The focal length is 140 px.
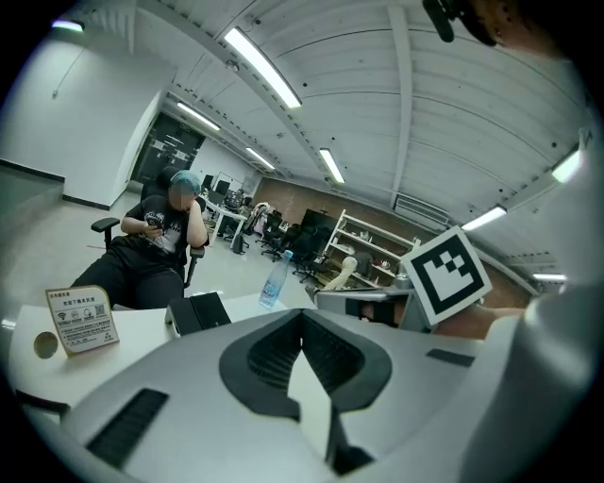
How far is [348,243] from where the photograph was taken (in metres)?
3.963

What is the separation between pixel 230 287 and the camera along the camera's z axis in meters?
1.768

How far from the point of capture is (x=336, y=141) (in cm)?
238.5

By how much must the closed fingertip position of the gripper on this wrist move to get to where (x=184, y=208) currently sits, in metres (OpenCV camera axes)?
(-0.739, -0.260, 0.633)

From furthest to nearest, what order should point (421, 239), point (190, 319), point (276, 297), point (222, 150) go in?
point (222, 150), point (421, 239), point (276, 297), point (190, 319)

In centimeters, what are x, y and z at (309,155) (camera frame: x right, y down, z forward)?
(19.4, -200.4, 304.3)

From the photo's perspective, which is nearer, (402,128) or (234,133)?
(402,128)

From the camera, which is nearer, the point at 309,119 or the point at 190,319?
the point at 190,319

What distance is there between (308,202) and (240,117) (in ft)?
10.401

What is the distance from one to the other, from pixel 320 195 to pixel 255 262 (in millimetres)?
3041

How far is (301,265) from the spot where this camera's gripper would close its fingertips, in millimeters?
3722

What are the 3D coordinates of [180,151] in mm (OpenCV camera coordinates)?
(-3699, -2760, 3189)

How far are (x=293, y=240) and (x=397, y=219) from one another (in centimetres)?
296.8

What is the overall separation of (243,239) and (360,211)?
330.9 centimetres

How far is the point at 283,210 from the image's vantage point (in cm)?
510.0

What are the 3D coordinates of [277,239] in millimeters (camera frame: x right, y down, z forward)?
(-603, -40, 3734)

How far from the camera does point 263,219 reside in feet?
11.612

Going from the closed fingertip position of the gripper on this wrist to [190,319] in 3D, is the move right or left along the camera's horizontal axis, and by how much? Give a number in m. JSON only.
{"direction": "left", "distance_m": 0.227}

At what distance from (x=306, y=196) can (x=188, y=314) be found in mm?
4878

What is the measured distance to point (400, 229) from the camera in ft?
11.352

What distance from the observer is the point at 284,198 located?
16.898 feet

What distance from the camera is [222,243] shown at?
295.7cm

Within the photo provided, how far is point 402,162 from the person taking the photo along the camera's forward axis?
1.788 metres

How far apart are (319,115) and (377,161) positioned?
1396mm

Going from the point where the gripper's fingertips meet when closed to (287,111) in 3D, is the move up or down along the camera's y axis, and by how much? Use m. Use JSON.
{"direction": "up", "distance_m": 2.371}

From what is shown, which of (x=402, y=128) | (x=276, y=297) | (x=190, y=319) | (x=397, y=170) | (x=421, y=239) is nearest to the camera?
(x=190, y=319)

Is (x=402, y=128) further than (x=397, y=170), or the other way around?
(x=397, y=170)
